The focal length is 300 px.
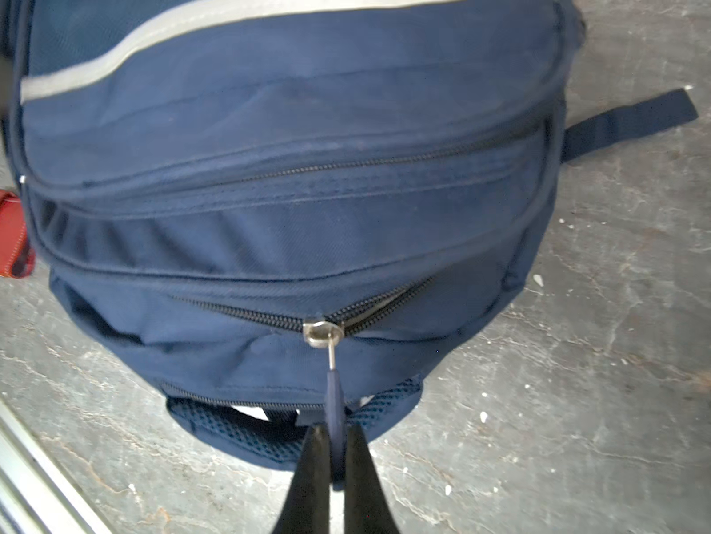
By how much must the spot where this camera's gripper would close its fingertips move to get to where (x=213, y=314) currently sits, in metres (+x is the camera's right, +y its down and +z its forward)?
(-0.044, -0.034, 0.012)

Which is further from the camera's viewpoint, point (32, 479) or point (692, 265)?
point (32, 479)

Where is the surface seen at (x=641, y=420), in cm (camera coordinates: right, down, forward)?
(19.6, 9.8, 21.9)

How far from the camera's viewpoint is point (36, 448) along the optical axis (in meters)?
0.265

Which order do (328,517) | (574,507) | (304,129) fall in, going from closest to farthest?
(328,517)
(304,129)
(574,507)

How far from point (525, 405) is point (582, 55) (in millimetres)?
262

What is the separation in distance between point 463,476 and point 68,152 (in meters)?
0.296

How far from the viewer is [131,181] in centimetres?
10.5

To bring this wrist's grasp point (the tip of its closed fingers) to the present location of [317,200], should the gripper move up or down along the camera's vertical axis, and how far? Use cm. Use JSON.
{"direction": "up", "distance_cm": 7.2}

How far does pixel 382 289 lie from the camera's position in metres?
0.108

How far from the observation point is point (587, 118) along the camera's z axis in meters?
0.248

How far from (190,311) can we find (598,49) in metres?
0.344

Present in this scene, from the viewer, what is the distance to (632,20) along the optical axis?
0.253m

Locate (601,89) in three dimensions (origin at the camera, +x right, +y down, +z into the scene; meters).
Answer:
(0.194, -0.132, 0.249)

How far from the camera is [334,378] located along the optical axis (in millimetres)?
86

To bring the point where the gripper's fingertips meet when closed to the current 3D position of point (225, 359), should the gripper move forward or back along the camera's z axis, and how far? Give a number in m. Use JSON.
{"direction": "forward", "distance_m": 0.036}

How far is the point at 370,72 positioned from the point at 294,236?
0.204 feet

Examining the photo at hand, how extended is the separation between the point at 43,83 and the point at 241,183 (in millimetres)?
124

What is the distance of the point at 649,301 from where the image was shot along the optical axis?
8.97 inches

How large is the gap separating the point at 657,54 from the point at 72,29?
1.288 feet

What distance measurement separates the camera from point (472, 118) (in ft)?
0.354

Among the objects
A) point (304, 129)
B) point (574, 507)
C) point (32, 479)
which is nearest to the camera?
point (304, 129)

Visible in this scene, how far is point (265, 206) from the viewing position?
0.103 metres

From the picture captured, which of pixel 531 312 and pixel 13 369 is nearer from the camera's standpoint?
pixel 531 312

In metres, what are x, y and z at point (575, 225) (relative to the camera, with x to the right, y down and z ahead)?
(0.167, -0.030, 0.239)

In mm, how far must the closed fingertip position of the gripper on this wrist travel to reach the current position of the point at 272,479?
191
